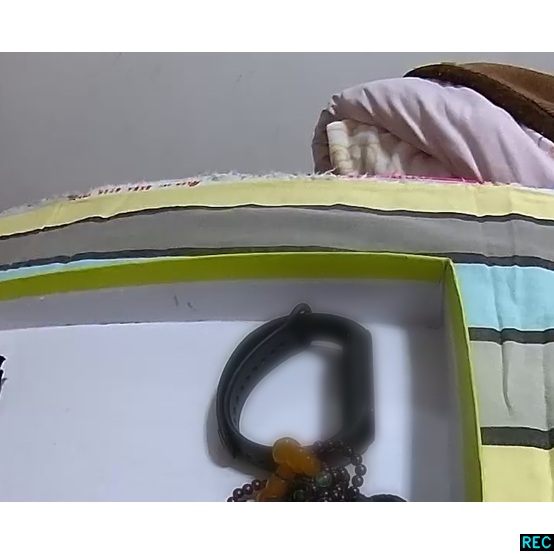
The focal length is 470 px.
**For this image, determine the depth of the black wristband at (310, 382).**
6.7 inches.

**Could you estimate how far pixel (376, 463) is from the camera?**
5.4 inches.

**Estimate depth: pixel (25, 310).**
9.2 inches.

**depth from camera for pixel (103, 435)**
6.5 inches.

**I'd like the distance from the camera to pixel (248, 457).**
5.5 inches.

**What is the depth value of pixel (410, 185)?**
11.7 inches.

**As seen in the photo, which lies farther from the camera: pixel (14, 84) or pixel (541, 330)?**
Pixel (14, 84).

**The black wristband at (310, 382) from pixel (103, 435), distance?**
3.3 inches.

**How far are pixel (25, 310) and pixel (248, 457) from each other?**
6.6 inches.

